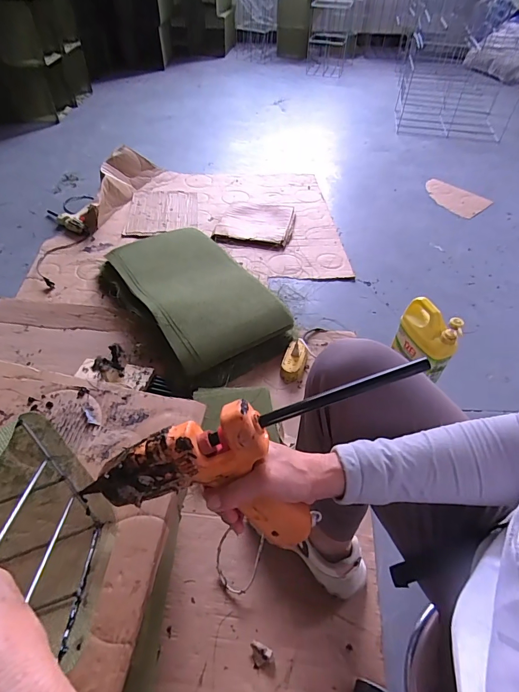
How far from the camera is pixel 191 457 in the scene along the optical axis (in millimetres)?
325

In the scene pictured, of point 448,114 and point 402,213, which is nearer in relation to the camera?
point 402,213

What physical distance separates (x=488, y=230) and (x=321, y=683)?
1.56 m

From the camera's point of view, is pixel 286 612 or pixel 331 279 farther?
pixel 331 279

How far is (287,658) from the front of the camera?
63.7 cm

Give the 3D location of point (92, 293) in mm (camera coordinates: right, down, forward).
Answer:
(-528, -166, 1220)

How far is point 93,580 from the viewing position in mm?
328

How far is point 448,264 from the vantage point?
136.3 cm

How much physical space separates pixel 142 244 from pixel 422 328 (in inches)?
37.13

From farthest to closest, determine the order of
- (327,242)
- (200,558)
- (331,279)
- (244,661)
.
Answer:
(327,242) > (331,279) > (200,558) > (244,661)

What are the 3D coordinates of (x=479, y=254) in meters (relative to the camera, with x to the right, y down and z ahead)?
(0.791, -0.328, 1.389)

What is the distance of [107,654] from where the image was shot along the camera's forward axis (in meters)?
0.38

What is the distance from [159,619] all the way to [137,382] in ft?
1.65

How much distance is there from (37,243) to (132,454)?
135.3cm

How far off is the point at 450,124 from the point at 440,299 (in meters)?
1.58

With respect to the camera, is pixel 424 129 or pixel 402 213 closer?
pixel 402 213

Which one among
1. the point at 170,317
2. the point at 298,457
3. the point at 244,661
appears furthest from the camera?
the point at 170,317

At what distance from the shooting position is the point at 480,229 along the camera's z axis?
1523 millimetres

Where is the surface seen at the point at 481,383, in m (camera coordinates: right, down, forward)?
(0.590, 0.099, 1.028)

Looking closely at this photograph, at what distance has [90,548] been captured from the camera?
363mm

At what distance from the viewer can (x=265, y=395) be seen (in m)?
0.94

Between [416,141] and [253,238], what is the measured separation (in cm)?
131.2

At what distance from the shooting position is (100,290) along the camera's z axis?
4.018 feet
